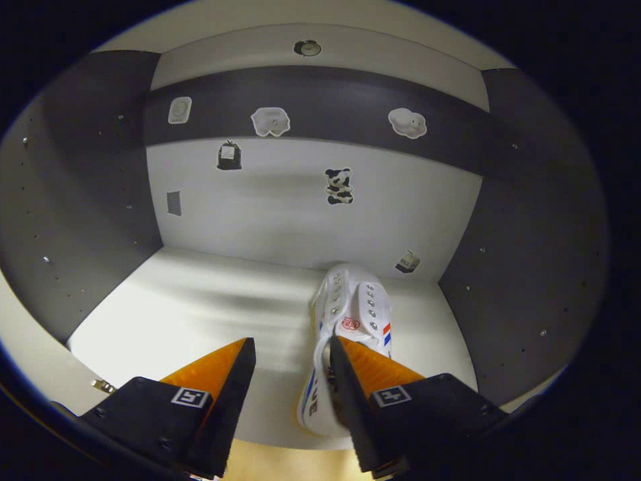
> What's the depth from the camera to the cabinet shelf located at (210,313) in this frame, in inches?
Estimated at 8.2 in.
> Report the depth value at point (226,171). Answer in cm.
Estimated at 24.5 cm.
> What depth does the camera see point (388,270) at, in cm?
Around 31.6 cm.
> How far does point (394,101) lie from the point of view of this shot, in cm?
18.9 cm, roughly.
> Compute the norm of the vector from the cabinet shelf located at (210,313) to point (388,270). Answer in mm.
~260 mm
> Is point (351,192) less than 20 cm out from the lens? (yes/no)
No
